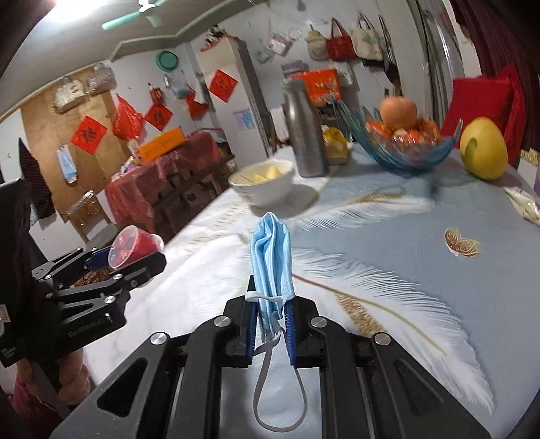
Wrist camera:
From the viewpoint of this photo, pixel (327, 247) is 25 centimeters away.
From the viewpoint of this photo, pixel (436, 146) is 26 centimeters away.
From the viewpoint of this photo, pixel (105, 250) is 15 centimeters away.
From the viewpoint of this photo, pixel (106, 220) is 166 centimeters away.
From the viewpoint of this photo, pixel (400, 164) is 33 centimeters away.
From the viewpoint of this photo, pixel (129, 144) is 149 centimeters away.
